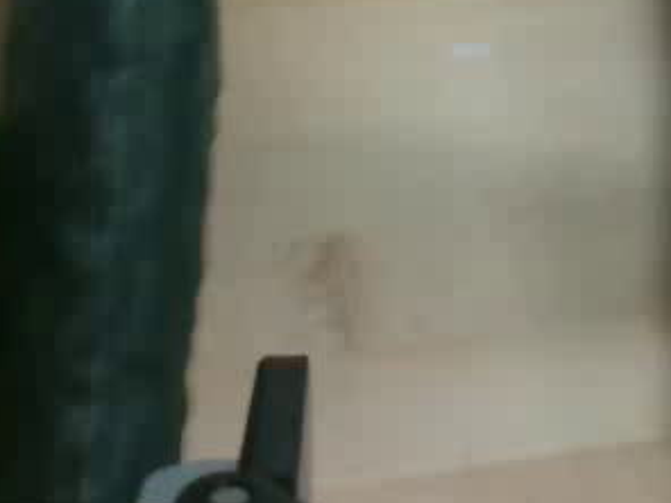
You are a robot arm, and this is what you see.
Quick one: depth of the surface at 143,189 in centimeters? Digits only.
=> 22.4
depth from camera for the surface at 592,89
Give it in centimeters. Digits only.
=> 27.1
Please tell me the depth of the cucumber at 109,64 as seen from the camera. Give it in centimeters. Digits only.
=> 22.4
